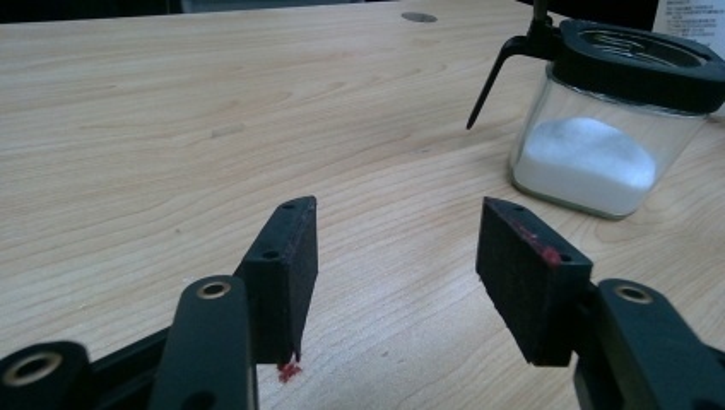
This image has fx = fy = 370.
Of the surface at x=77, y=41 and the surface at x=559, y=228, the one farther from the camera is the surface at x=77, y=41.
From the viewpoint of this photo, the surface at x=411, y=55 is 38.3 centimeters away.
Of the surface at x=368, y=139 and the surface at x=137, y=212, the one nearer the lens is the surface at x=137, y=212.
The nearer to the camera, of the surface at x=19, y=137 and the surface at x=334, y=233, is the surface at x=334, y=233.
